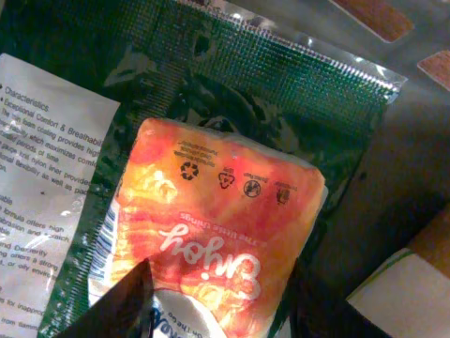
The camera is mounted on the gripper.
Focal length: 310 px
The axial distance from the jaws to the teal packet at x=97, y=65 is 4 centimetres.
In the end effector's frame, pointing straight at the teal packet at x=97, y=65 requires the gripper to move up.
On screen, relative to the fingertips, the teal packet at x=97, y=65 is higher.
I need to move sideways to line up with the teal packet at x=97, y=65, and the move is 4 centimetres to the left.
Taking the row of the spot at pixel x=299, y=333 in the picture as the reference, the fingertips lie above it.
